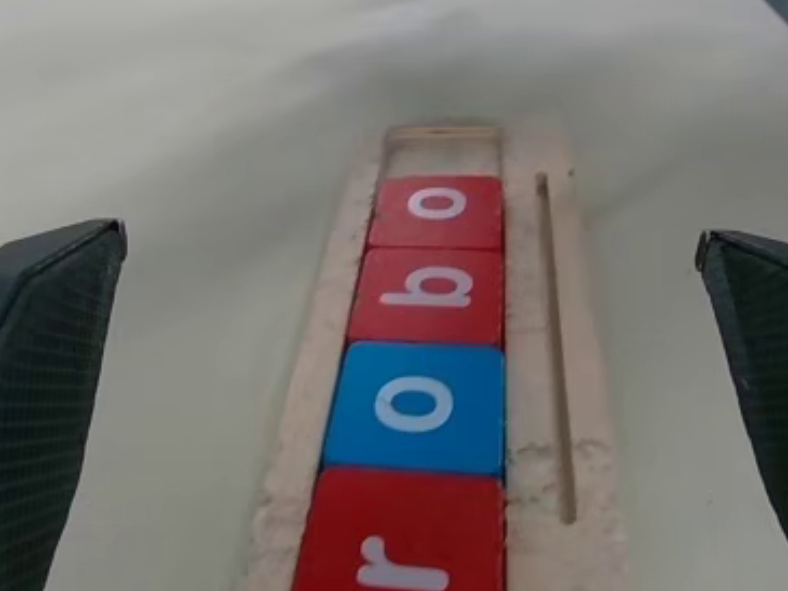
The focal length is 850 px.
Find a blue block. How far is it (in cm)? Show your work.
Location: (417, 406)
Edges: (336, 401), (504, 412)
Size in the image = √((504 - 336)² + (412 - 401)²) = 168 px
Physical size ≈ 2.9 cm
Distance from the camera = focal length · physical size / size in the image = 850 · 2.9 / 168 = 14.7 cm
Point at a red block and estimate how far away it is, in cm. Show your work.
Location: (402, 557)
Edges: (297, 565), (504, 578)
Size in the image = √((504 - 297)² + (578 - 565)²) = 207 px
Physical size ≈ 3.0 cm
Distance from the camera = focal length · physical size / size in the image = 850 · 3.0 / 207 = 12.3 cm
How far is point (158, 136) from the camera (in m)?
0.264
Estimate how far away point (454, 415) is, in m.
0.144
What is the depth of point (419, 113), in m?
0.255
